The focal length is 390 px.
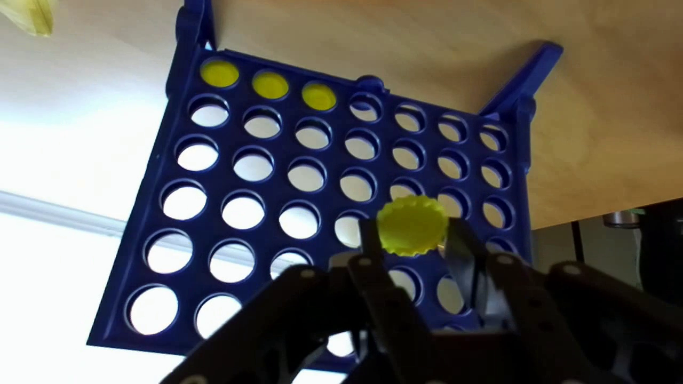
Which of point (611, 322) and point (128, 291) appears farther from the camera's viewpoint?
point (128, 291)

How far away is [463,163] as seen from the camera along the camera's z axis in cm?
29.5

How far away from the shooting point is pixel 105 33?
1.108ft

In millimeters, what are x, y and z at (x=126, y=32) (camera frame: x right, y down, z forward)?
(-186, -138, 334)

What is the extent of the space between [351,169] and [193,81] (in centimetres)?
12.1

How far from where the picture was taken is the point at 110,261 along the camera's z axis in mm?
611

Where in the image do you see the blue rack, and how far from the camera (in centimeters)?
(334,161), 26.9 centimeters

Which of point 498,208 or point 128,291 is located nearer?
point 128,291

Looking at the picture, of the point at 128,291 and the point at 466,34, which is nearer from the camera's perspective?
the point at 128,291

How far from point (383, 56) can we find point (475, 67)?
3.08 inches

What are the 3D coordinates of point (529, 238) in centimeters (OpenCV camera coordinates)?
(13.3, 3.1, 28.0)

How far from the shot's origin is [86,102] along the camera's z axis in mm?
439

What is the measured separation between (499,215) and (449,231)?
0.479ft

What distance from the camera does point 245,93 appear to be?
0.269 metres

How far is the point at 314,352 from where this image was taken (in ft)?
0.387

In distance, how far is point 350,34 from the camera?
1.024 ft

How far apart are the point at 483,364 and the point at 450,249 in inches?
3.00

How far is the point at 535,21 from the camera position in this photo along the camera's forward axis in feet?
0.926
